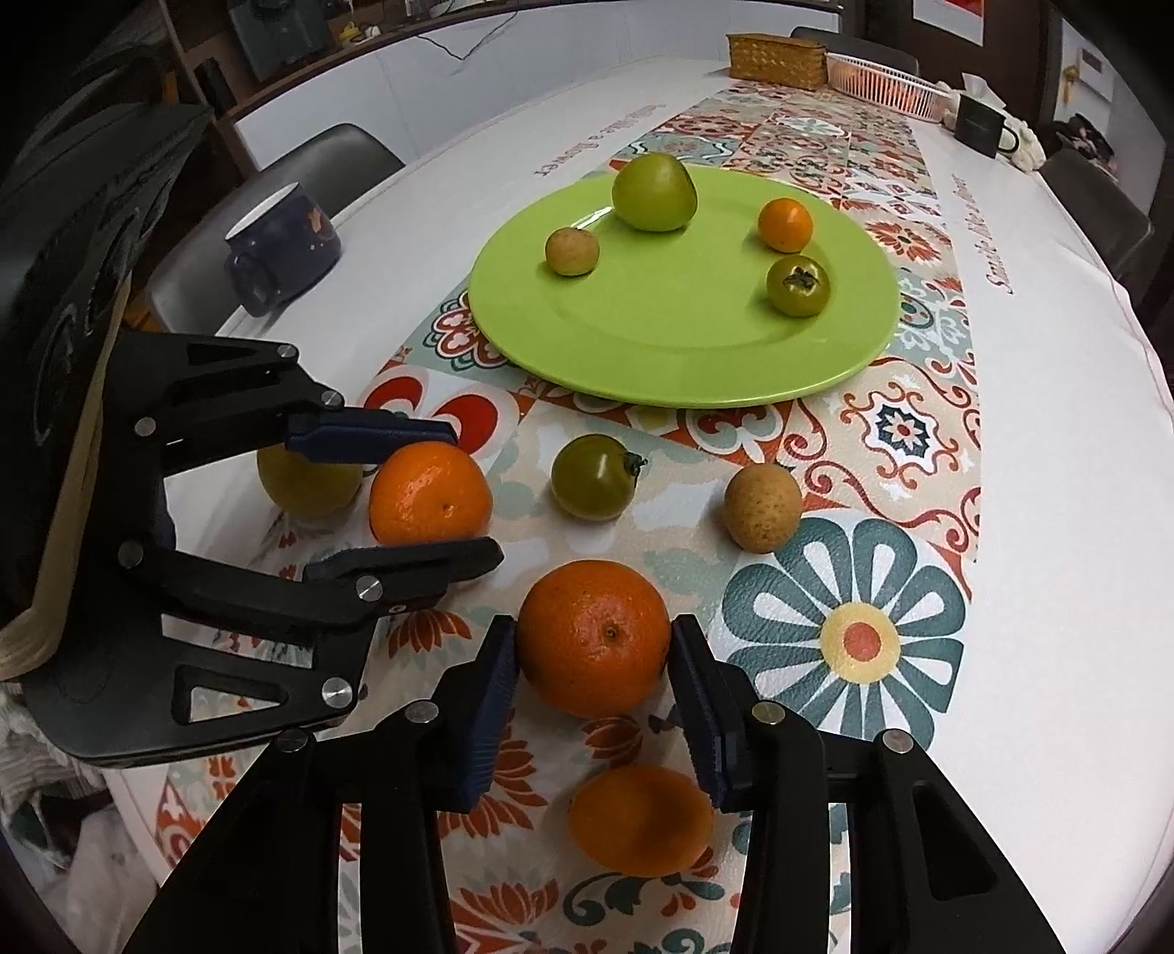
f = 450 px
Question: Is the left half of the image free of the tan round fruit seen at (x=764, y=498)? Return JSON.
Answer: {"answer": "yes"}

Question: Which way should the gripper drift, left or right, to steer clear of the tan round fruit seen at (x=764, y=498)? Return JSON.
Answer: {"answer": "left"}

